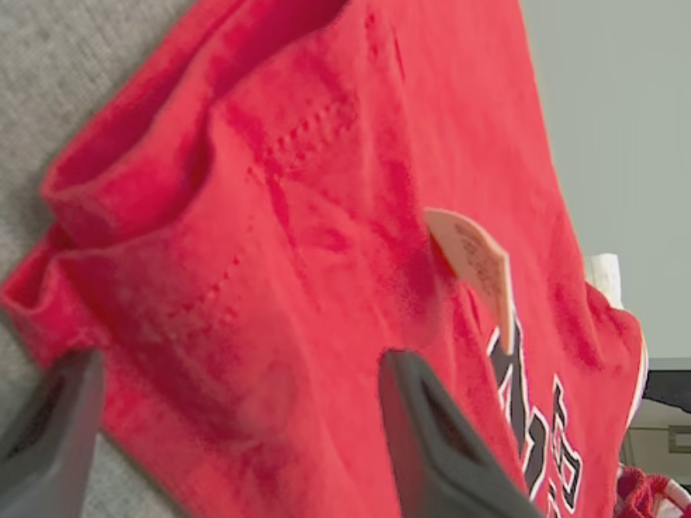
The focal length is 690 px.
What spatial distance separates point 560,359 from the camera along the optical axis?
0.300m

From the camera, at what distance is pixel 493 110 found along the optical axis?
22.2 centimetres

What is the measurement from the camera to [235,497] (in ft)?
0.376

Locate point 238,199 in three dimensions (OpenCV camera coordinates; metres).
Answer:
(-0.015, -0.009, 0.099)

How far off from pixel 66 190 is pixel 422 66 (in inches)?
4.42

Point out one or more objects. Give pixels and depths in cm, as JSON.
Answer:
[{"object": "red hem", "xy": [303, 203], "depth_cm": 12.3}]

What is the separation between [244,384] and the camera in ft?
0.340

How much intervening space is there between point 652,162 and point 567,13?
0.599ft

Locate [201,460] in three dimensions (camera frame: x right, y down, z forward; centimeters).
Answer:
(-2.3, 3.3, 10.9)

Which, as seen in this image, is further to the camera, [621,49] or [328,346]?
[621,49]

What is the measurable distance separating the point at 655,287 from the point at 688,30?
30.5cm

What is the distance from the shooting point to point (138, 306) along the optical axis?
0.091m

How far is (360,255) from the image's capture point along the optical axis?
0.453 feet

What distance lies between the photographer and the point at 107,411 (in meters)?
0.097

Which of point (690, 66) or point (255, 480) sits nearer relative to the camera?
point (255, 480)

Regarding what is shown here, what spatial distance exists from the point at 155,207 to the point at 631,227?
0.819m

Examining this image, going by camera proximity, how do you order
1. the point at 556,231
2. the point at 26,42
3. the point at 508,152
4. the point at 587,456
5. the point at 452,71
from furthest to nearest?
the point at 587,456, the point at 556,231, the point at 508,152, the point at 452,71, the point at 26,42

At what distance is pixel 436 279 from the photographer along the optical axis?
0.549ft
